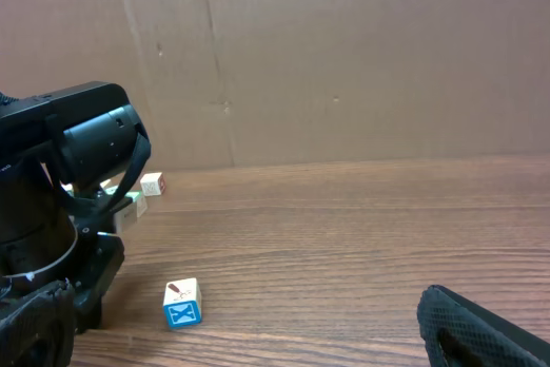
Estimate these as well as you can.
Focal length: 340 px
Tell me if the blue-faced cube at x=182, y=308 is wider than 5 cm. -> No
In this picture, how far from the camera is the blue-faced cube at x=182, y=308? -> 31.5 cm
